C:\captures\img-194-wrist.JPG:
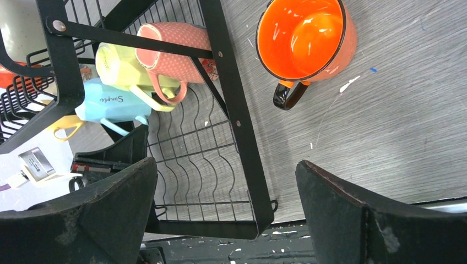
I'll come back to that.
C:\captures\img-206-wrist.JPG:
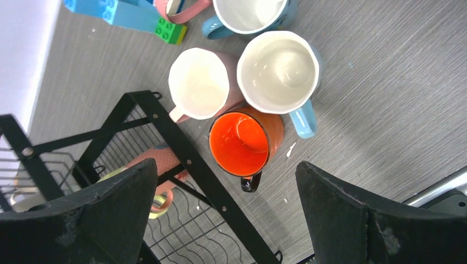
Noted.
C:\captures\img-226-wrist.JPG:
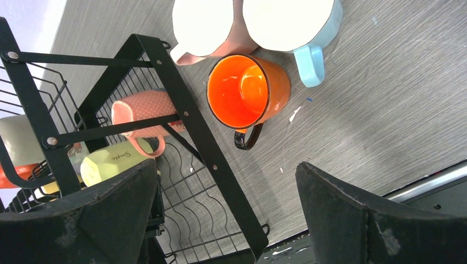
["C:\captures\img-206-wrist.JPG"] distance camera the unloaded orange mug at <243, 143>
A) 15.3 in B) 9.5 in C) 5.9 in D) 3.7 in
A

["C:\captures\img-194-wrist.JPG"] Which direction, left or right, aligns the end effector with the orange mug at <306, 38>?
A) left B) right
B

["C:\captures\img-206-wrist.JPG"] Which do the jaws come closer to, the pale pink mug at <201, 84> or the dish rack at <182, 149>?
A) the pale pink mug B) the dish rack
A

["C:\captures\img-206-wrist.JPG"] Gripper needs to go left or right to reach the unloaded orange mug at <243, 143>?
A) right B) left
A

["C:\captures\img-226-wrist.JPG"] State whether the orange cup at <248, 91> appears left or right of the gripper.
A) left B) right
B

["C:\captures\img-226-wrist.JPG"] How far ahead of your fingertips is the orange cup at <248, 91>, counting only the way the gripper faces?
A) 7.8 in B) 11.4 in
A

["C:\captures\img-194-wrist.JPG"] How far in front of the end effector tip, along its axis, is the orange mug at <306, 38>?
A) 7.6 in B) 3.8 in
A

